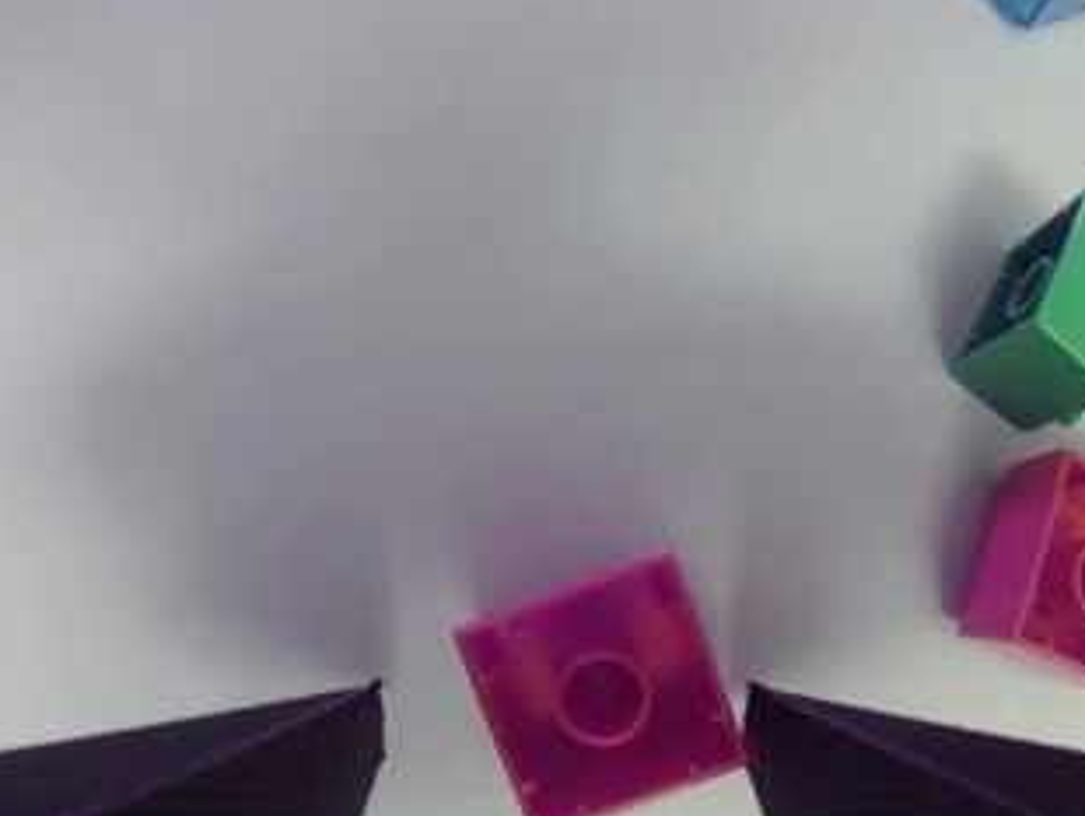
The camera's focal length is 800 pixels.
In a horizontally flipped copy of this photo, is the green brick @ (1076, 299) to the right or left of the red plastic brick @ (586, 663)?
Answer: left
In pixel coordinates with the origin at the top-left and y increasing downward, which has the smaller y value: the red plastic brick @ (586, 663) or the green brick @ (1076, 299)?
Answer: the green brick
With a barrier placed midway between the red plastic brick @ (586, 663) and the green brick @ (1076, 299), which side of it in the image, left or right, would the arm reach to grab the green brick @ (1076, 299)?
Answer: right
